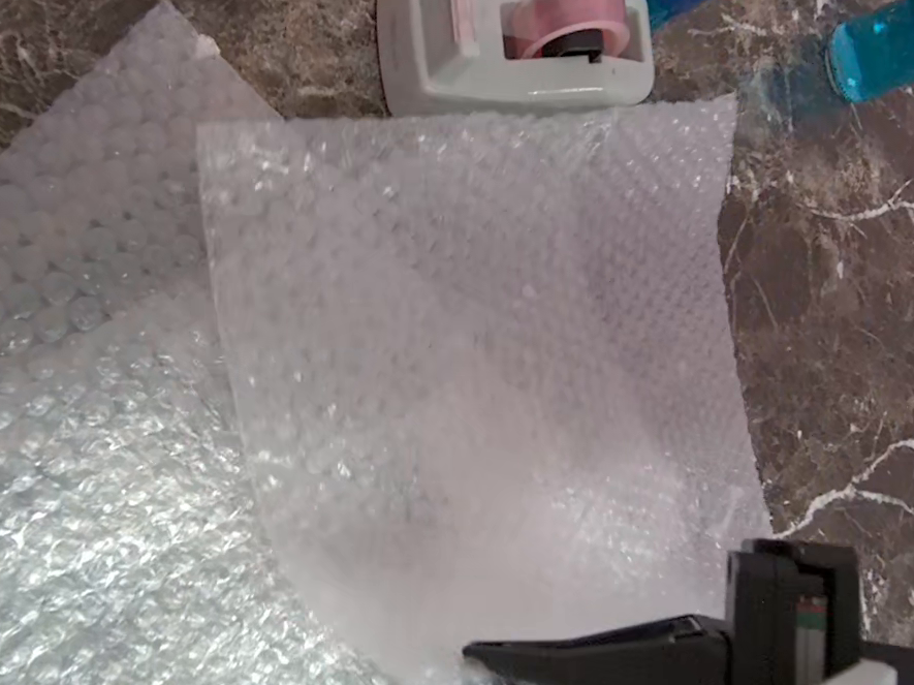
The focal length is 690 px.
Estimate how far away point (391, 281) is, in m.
0.286
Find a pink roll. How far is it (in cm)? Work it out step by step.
Pixel: (584, 0)
Opposite edges: (510, 17), (625, 14)
Span in pixels = √((625 - 510)² + (17 - 14)²) = 115 px
Physical span ≈ 4.5 cm
Depth = focal length × physical span / span in pixels = 690 × 4.5 / 115 = 27.0 cm
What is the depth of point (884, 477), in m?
0.478
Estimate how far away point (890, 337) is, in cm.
49.2
